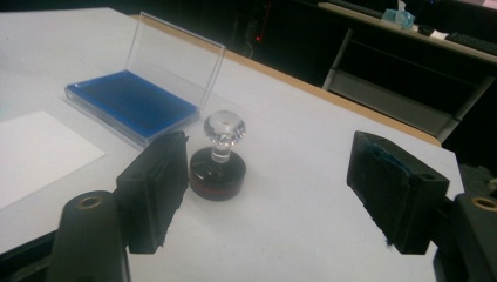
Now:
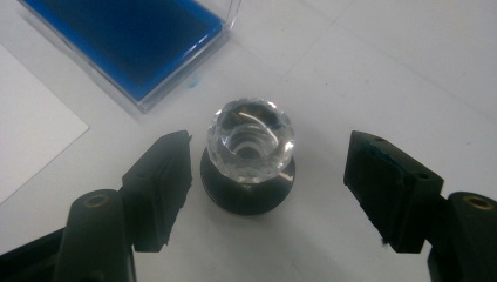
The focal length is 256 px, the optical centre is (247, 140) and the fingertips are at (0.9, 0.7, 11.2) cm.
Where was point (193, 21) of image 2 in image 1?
[179, 107]
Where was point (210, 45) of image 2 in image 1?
[188, 118]
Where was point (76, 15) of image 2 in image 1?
[106, 98]
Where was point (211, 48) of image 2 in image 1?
[189, 121]
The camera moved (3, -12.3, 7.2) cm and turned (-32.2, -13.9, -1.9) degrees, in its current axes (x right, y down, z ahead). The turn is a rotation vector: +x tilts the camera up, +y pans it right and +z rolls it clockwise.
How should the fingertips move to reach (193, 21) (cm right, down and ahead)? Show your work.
In image 1: (179, 107)
Lens distortion: small
With the camera's turn undone = (179, 107) rotated by (32.2, 13.9, 1.9) degrees = (239, -69)
Shift in y = -69 - 21 = -90 px
Pixels from centre = -69 - 140 = -209 px
Depth = (focal length × move down - pixels from centre × move ahead) / shift = (256 × (-12.3) - (-209) × 7.2) / (-90) = (-3148.8 - (-1504.8)) / (-90) = -1644 / (-90) = 18.3 cm
Right of the camera = (x - centre x) × depth / focal length = (193 - 247) × 18.3 / 256 = -3.9 cm
Down from the camera = (y - centre y) × depth / focal length = (21 - 140) × 18.3 / 256 = -8.5 cm
From the fingertips = (right, down, depth) - fingertips = (-3.9, -8.5, 18.3) - (0.9, 0.7, 11.2) = (-4.8, -9.2, 7.1) cm
Between the fingers? no
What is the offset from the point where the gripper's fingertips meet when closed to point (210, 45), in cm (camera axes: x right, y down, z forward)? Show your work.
In image 1: (188, 118)
Lens distortion: small
With the camera's turn undone = (188, 118) rotated by (32.2, 13.9, 1.9) degrees = (250, -52)
Shift in y = -52 - 45 = -97 px
Pixels from centre = -52 - 140 = -192 px
Depth = (focal length × move down - pixels from centre × move ahead) / shift = (256 × (-12.3) - (-192) × 7.2) / (-97) = (-3148.8 - (-1382.4)) / (-97) = -1766.4 / (-97) = 18.2 cm
Right of the camera = (x - centre x) × depth / focal length = (210 - 247) × 18.2 / 256 = -2.6 cm
Down from the camera = (y - centre y) × depth / focal length = (45 - 140) × 18.2 / 256 = -6.8 cm
From the fingertips = (right, down, depth) - fingertips = (-2.6, -6.8, 18.2) - (0.9, 0.7, 11.2) = (-3.5, -7.5, 7.0) cm
Between the fingers? no
